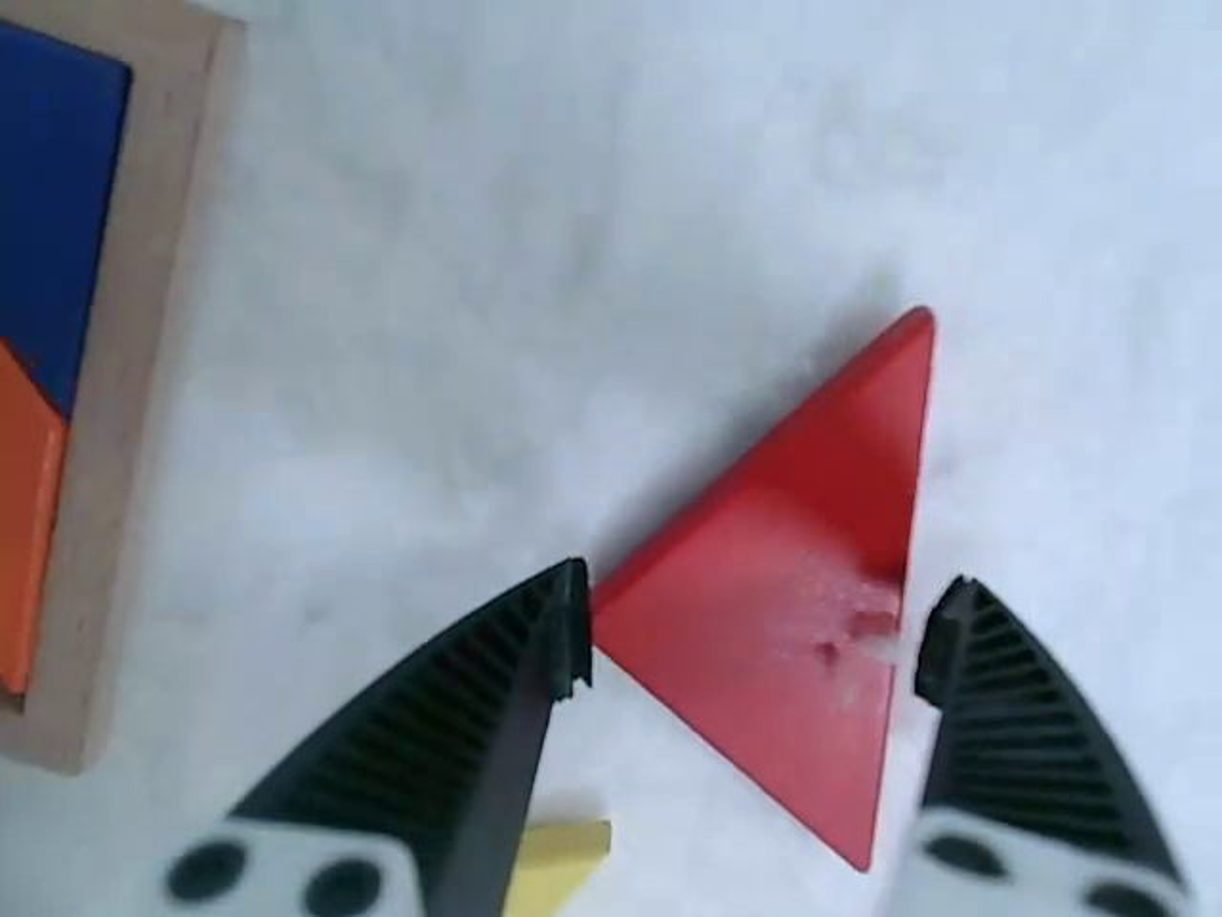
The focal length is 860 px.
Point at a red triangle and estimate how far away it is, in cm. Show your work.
Location: (739, 606)
Edges: (631, 557), (902, 590)
Apparent span = √((902 − 631)² + (590 − 557)²) = 273 px
Real span ≈ 3.9 cm
Distance = focal length × real span ÷ apparent span = 860 × 3.9 ÷ 273 = 12.3 cm
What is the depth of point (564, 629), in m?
0.11
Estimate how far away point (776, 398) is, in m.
0.12
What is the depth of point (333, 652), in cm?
13.7
